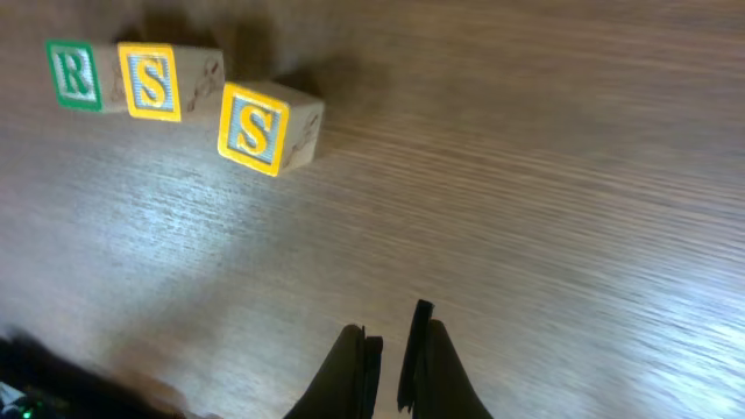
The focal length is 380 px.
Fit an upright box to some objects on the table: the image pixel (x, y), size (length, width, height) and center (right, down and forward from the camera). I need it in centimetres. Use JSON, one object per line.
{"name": "wooden letter block", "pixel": [268, 128], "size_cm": [3.4, 3.4, 3.1], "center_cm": [-4.4, -3.8, 17.0]}

